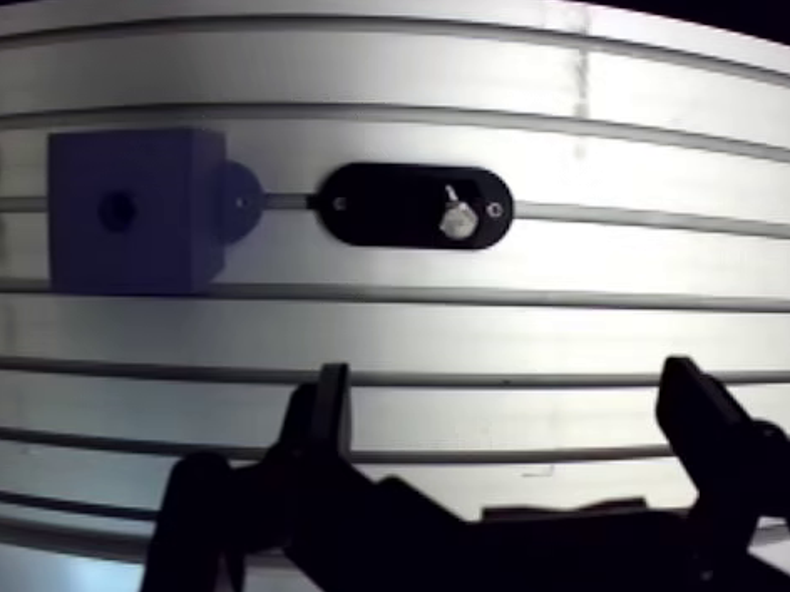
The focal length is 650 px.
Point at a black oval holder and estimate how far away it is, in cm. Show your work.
Position in the image: (414, 203)
Edge pixels: (409, 248), (412, 164)
Size in the image = sqrt((412 - 409)**2 + (248 - 164)**2) = 84 px
Actual size ~ 4.5 cm
Depth = focal length * actual size / size in the image = 650 * 4.5 / 84 = 34.8 cm
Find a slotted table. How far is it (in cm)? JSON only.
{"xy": [526, 335], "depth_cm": 36.7}
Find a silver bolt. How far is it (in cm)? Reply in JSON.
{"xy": [454, 219], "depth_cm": 29.7}
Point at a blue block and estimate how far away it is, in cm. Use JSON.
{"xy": [133, 209], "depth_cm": 27.3}
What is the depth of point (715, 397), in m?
0.139
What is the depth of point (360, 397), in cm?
37.0
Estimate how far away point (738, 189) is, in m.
0.355
